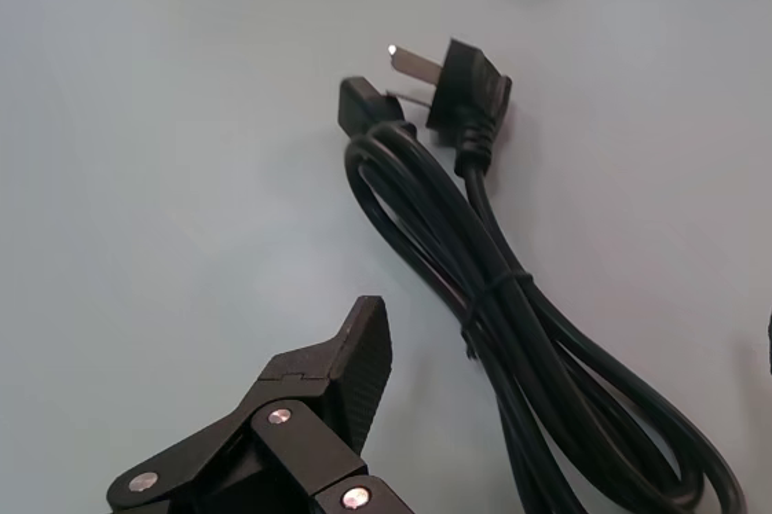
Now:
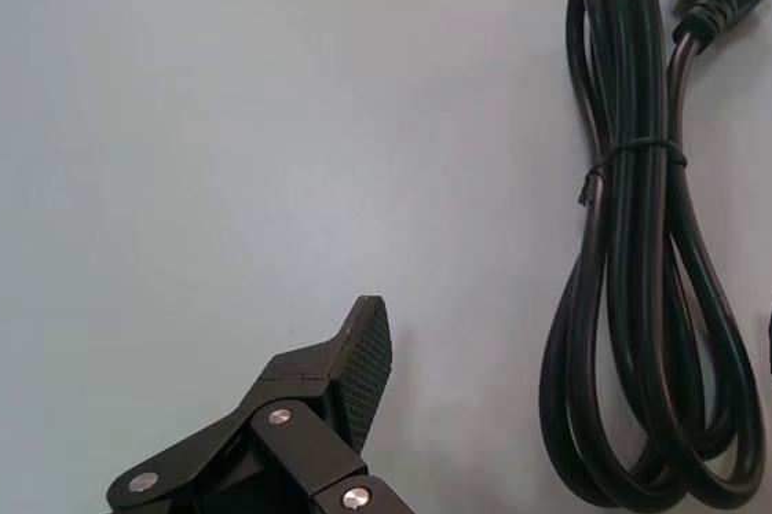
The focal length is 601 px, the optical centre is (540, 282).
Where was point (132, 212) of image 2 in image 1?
[102, 324]
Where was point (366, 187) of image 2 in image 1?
[321, 289]
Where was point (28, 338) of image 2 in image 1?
[6, 456]
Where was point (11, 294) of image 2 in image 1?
out of view
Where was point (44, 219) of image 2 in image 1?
[16, 336]
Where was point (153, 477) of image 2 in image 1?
on the gripper
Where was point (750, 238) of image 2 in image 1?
[668, 318]
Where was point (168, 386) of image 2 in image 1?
hidden
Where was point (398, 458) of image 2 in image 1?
out of view
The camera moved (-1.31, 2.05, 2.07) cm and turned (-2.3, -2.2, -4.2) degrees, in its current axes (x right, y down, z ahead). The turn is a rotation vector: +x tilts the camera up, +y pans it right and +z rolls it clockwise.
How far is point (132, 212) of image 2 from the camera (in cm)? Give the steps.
Match in image 1: (102, 324)
Lens distortion: small
With the camera's turn undone = (102, 324) rotated by (2.3, 2.2, 4.2) degrees = (136, 269)
Disparity in y = 269 − 212 = 57 px
Pixels from centre = 269 − 282 = -13 px
Depth = (focal length × move down − pixels from centre × move ahead) / disparity = (601 × 2.05 − (-13) × 2.07) / 57 = (1232.05 − (-26.91)) / 57 = 1258.96 / 57 = 22.1 cm
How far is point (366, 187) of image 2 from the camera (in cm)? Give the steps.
Match in image 1: (321, 289)
Lens distortion: small
With the camera's turn undone = (321, 289) rotated by (2.3, 2.2, 4.2) degrees = (348, 250)
Disparity in y = 250 − 187 = 63 px
Pixels from centre = 250 − 282 = -32 px
Depth = (focal length × move down − pixels from centre × move ahead) / disparity = (601 × 2.05 − (-32) × 2.07) / 63 = (1232.05 − (-66.24)) / 63 = 1298.29 / 63 = 20.6 cm
